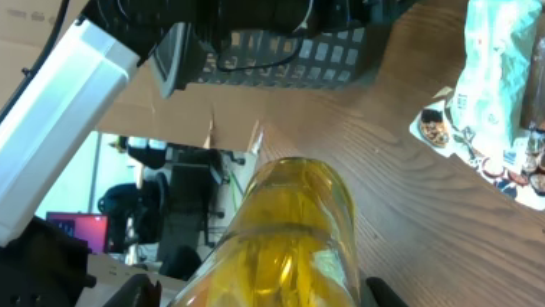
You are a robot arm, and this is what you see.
How much farther from the camera is point (134,198) than point (368,6)? Measure in millimeters.

around 2815 mm

What's the 3D distance point (289,290) to point (291,58)? Measure in millimeters.

around 497 mm

What's the distance to point (291,58) from the camera position? Measure in millimeters.

around 556 mm

How do point (133,283) and point (509,193) compare, which is closer to the camera?

point (133,283)

Checking: how far is point (353,42) from my camera right now? Measure in millimeters.

around 596 mm

